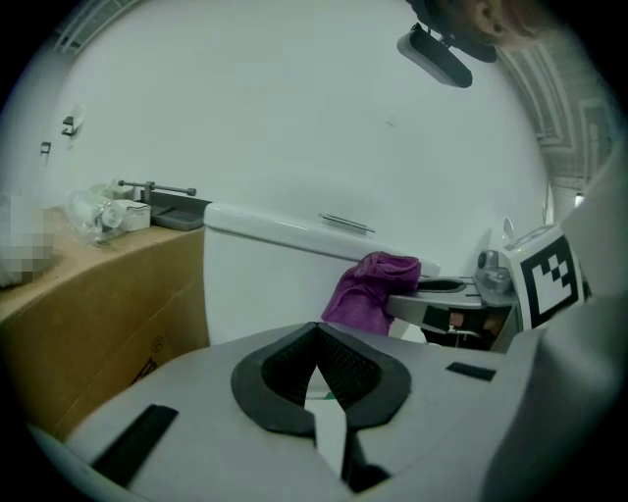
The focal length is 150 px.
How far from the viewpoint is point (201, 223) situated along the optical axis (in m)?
0.30

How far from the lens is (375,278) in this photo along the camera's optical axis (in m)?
0.15

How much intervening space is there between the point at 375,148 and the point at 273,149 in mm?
270

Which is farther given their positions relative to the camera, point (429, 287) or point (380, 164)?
point (380, 164)

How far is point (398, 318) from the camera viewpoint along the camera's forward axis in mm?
131

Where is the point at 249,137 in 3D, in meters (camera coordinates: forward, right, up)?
(0.305, -0.164, 0.288)

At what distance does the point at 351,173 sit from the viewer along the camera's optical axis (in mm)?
354

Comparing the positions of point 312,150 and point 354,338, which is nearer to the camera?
point 354,338

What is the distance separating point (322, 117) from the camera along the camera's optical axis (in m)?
0.31

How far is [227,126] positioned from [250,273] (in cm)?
40.2

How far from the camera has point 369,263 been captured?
15.0 centimetres

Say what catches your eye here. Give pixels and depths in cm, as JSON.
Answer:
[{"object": "tank", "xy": [265, 265], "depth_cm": 16.9}, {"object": "cloth", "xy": [373, 290], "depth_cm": 14.8}]

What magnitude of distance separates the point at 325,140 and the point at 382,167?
0.17 meters

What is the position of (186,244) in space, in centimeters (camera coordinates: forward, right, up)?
(24.9, -26.1, 1.3)

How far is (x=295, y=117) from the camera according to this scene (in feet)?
0.99

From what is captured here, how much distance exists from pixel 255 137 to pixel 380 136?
13.14 inches

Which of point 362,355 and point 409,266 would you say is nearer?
point 362,355

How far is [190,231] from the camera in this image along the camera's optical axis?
259 millimetres
